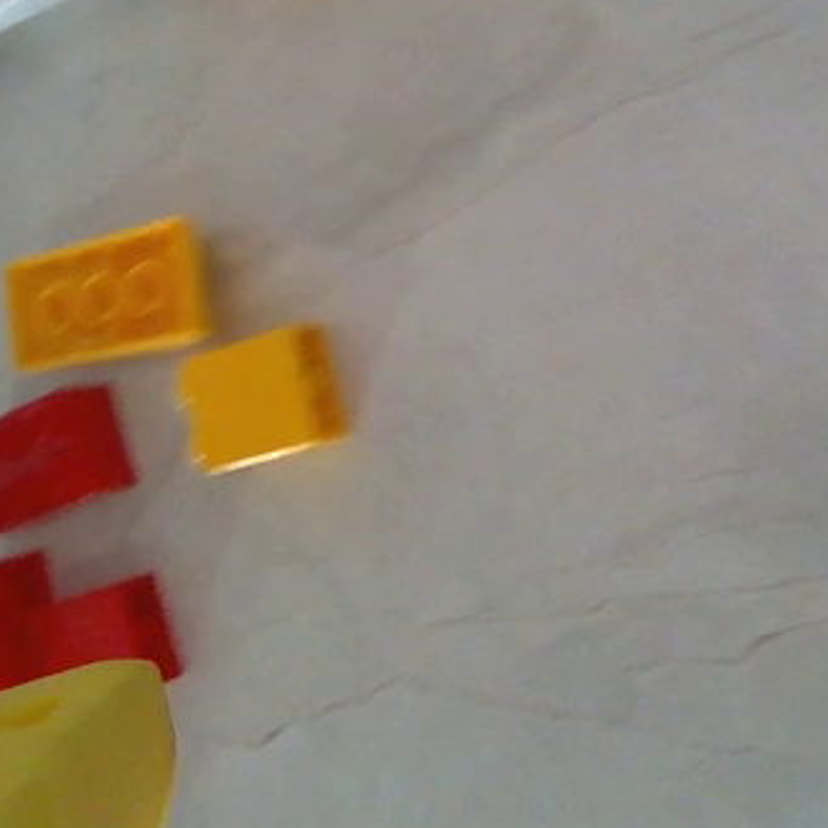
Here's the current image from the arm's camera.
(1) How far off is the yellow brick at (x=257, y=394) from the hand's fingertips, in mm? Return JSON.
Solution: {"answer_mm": 178}
